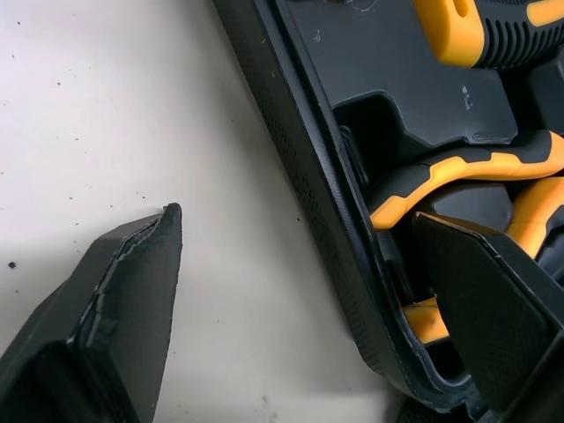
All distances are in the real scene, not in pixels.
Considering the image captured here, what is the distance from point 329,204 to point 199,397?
0.07 meters

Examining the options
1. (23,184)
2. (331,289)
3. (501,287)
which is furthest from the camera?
(331,289)

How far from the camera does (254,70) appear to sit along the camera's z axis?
103 millimetres

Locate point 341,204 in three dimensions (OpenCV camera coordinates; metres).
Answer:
(0.015, -0.002, 0.090)

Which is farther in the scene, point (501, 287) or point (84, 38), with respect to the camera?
point (84, 38)

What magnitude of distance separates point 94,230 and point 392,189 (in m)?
0.08

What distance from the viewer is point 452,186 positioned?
0.11 metres

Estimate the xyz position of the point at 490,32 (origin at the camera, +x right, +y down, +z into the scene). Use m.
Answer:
(0.074, -0.064, 0.122)

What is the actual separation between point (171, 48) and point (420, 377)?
4.68 inches

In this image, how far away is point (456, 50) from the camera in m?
0.12

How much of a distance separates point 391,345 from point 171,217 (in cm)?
6.8

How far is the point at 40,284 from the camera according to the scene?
8.6cm

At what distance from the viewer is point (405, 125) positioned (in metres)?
0.10

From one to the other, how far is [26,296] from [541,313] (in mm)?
110

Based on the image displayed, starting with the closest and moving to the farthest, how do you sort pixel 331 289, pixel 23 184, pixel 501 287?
pixel 501 287
pixel 23 184
pixel 331 289

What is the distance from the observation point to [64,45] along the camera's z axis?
0.10 meters

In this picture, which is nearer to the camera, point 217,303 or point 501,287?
point 501,287

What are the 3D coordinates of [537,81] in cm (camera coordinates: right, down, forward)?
(10.2, -5.2, 13.7)

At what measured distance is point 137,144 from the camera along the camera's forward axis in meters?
0.10

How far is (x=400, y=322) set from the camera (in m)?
0.09

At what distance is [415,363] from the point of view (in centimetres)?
9.2

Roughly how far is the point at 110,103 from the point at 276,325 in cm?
8.3

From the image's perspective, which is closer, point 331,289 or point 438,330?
point 438,330
